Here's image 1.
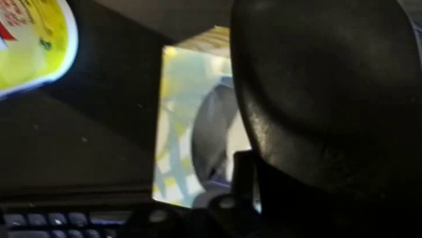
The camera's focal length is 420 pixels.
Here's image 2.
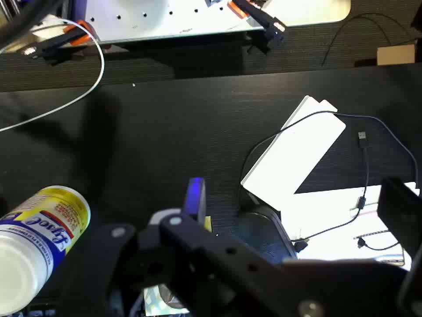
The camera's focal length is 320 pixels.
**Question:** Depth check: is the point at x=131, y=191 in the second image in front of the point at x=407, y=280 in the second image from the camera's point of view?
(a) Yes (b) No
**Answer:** b

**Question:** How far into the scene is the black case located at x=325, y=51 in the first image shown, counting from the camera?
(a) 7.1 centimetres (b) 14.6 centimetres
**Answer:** b

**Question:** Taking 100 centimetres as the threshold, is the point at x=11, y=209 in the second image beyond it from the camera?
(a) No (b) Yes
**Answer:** a

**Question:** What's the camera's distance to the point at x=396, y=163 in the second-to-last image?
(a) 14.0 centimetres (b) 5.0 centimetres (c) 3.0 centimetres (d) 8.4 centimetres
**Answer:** a

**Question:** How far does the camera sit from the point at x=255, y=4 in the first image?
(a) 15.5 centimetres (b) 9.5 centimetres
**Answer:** a

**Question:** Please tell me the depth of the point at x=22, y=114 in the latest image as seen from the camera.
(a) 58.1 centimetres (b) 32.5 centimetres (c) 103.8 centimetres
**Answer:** a

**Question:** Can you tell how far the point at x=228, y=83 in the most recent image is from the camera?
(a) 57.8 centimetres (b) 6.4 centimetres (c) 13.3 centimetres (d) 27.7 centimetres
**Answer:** a

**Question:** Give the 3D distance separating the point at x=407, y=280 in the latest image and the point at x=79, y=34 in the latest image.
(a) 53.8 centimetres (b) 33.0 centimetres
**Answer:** a

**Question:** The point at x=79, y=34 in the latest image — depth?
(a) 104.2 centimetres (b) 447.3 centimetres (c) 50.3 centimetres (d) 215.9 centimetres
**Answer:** c

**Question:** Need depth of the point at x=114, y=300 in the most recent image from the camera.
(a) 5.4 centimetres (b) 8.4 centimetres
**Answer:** b

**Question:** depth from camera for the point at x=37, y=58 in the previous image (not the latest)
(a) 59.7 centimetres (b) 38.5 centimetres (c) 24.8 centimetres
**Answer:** b

